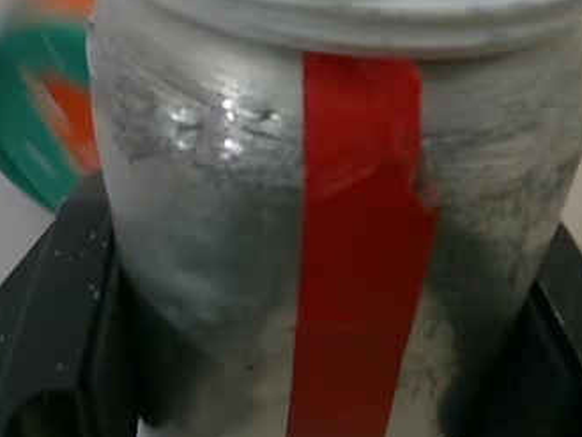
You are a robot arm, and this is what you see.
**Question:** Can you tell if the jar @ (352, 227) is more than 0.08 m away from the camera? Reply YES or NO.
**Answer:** NO

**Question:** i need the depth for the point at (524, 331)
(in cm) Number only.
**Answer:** 6.9

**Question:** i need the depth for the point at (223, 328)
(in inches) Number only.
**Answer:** 2.5

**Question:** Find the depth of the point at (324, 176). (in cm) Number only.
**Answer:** 5.4

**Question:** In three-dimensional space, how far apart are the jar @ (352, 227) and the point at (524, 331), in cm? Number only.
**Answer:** 2.4

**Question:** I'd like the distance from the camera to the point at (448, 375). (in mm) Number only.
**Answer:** 69

